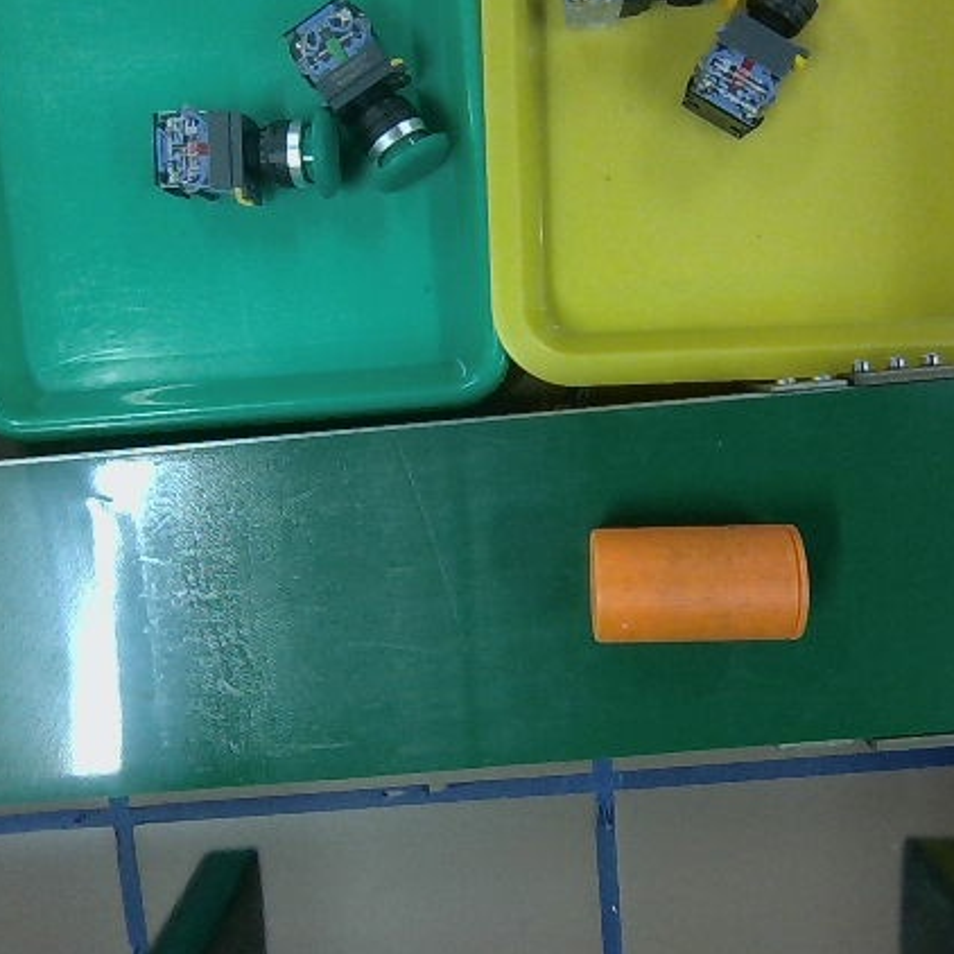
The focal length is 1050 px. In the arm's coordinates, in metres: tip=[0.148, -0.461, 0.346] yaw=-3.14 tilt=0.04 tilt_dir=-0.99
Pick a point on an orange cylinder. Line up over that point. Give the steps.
Orange cylinder: pixel (665, 584)
Where the gripper would land: (544, 575)
Gap right in the picture ≈ 0.047 m
Gap up in the picture ≈ 0.001 m
Picture right, in the arm's axes = (cos(yaw), sin(yaw)) = (cos(-3.14), sin(-3.14)) = (-1.000, -0.002)
Picture up, in the arm's axes = (-sin(yaw), cos(yaw)) = (0.002, -1.000)
Move = gap right × picture right + gap up × picture up = 0.047 × (-1.000, -0.002) + 0.001 × (0.002, -1.000) = (-0.047, -0.001) m
New position = tip + move = (0.148, -0.461) + (-0.047, -0.001) = (0.101, -0.462) m
Length of the move = √((-0.047)² + (-0.001)²) = 0.047 m
Already lined up (within 0.02 m)? 0.047 ≥ 0.02, so no
